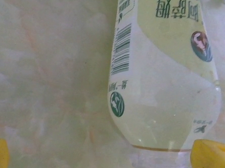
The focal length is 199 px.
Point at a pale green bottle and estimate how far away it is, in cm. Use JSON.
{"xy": [162, 80], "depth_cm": 9.4}
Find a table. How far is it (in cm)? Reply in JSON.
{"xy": [11, 54], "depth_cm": 11.6}
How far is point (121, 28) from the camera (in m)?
0.118
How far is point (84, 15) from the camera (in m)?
0.145
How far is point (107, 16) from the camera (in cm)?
15.6
